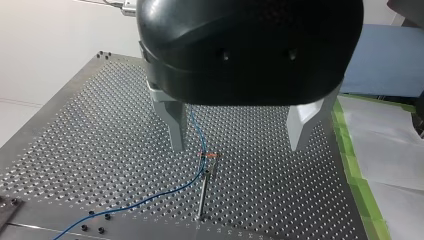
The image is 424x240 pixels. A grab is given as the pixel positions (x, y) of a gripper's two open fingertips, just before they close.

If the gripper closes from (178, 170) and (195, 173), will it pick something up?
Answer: No

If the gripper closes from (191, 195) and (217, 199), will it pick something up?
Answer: No

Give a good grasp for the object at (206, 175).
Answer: [[197, 183], [214, 186]]

